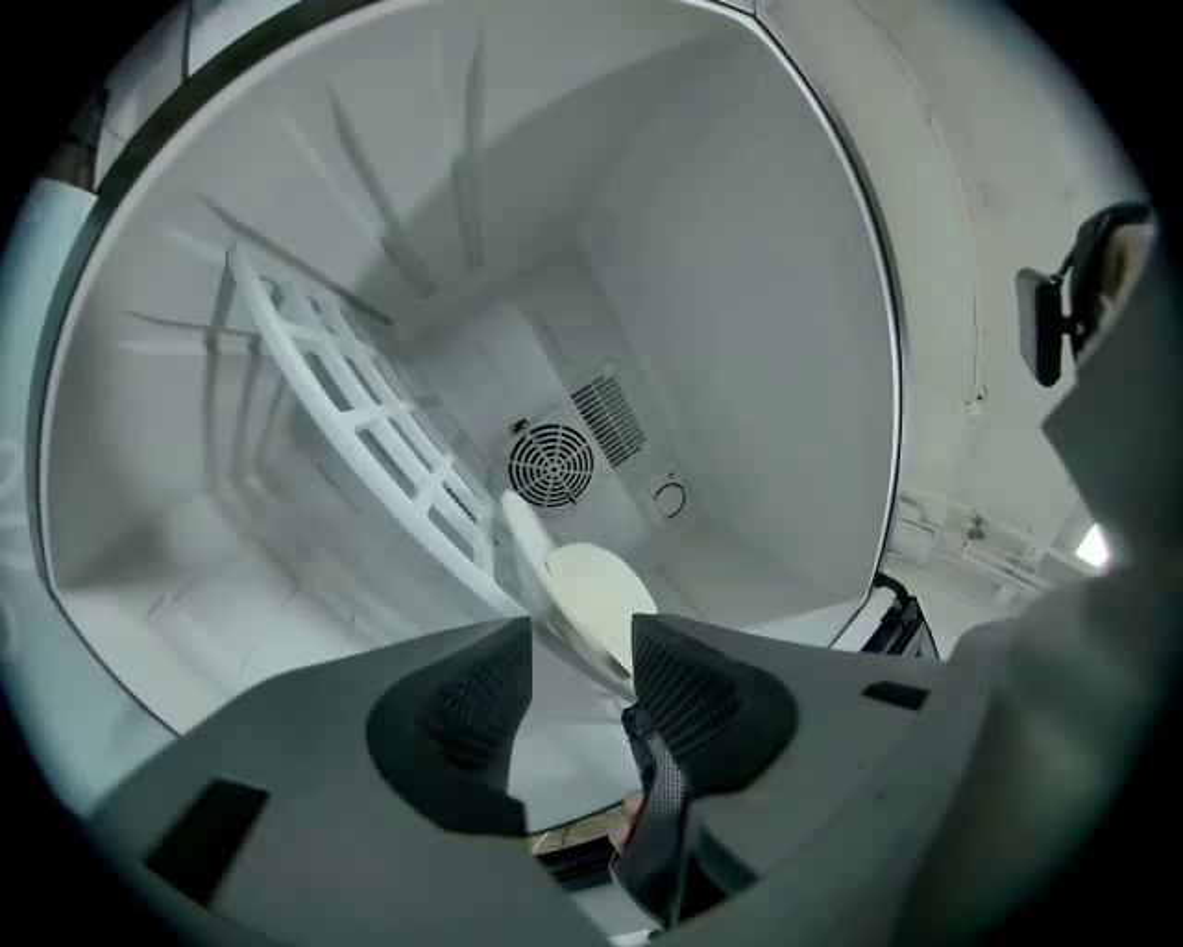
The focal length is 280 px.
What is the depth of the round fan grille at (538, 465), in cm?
25.4
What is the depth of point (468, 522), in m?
0.107
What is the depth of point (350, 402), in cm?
7.3
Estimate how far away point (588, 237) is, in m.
0.185
